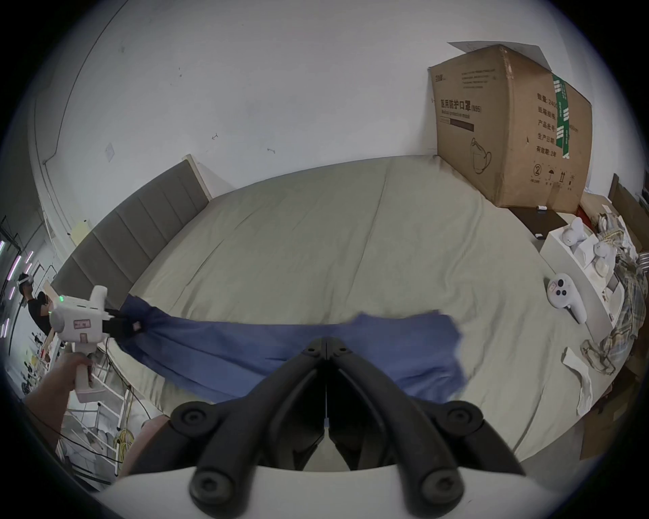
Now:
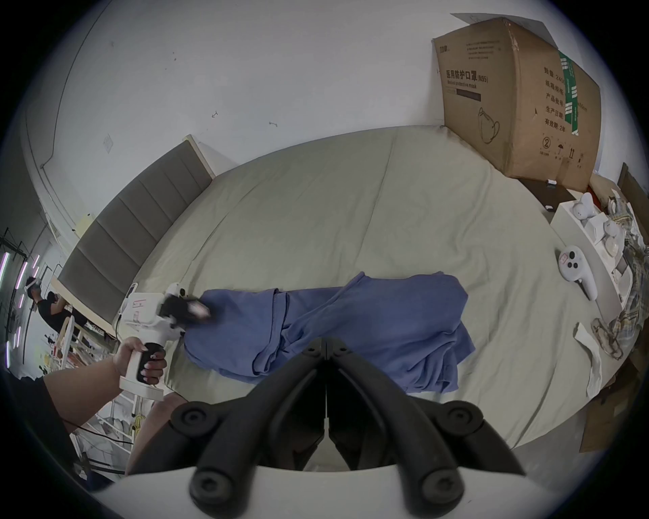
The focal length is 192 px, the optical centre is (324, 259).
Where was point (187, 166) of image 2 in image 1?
[185, 186]
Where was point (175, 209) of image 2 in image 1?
[171, 229]
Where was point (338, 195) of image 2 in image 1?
[332, 229]
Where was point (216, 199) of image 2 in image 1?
[212, 223]
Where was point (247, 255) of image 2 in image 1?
[242, 285]
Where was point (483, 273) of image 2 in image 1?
[472, 308]
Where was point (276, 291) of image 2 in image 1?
[269, 324]
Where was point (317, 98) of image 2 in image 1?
[314, 126]
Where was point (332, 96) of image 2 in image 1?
[329, 125]
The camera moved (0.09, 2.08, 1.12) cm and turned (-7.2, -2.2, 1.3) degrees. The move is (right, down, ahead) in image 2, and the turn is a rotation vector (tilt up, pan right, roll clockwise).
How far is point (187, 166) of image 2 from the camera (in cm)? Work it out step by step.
Match in image 1: (185, 186)
Lens distortion: too large to triangulate
Depth by eye ≈ 92.1 cm
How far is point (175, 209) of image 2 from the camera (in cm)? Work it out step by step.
Match in image 1: (171, 229)
Lens distortion: too large to triangulate
Depth by eye ≈ 86.6 cm
